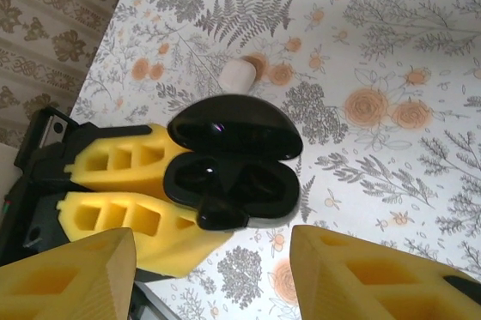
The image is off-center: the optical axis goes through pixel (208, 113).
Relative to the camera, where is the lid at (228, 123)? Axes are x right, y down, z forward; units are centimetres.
(0.6, 0.3, 11.0)

